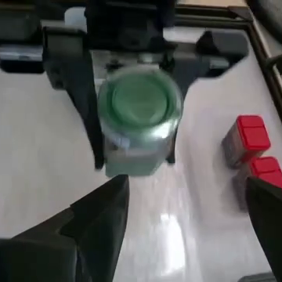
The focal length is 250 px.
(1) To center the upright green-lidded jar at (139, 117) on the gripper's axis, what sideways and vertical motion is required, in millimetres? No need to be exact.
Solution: Left by 24 mm, up by 21 mm.
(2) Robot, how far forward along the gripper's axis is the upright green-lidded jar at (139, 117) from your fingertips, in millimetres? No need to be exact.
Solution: 32 mm.
